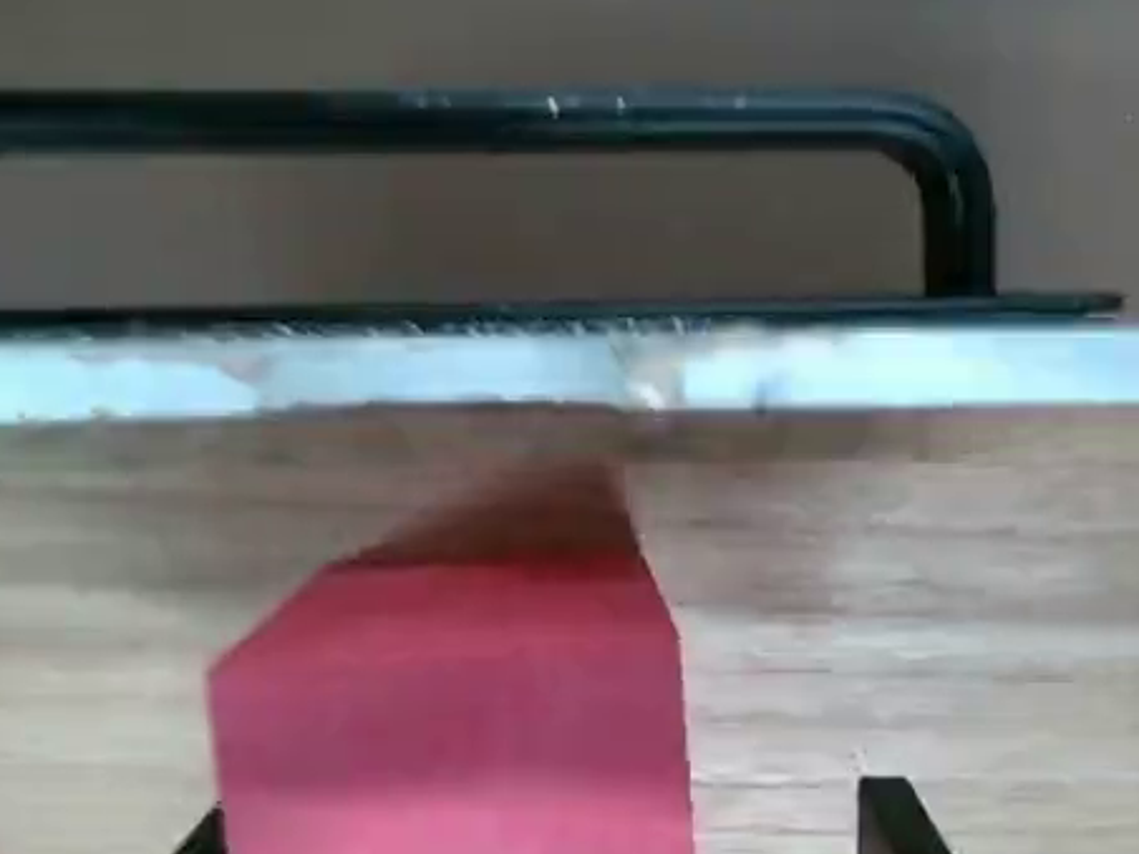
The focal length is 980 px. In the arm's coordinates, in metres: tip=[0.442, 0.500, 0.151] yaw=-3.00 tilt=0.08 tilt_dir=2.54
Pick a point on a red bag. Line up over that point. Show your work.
Red bag: pixel (457, 779)
Going straight down, the gripper lands at: (579, 784)
Error right in the picture ≈ -0.014 m
Error up in the picture ≈ 0.022 m
Picture right, in the arm's axes = (cos(yaw), sin(yaw)) = (cos(-3.00), sin(-3.00)) = (-0.990, -0.141)
Picture up, in the arm's axes = (-sin(yaw), cos(yaw)) = (0.141, -0.990)
Move = error right * picture right + error up * picture up = -0.014 * (-0.990, -0.141) + 0.022 * (0.141, -0.990) = (0.017, -0.020) m
New position = tip + move = (0.442, 0.500) + (0.017, -0.020) = (0.459, 0.480) m
Distance to move = sqrt(0.017^2 + (-0.020)^2) = 0.026 m
Already lined up (within 0.02 m)? 0.026 >= 0.02, so no
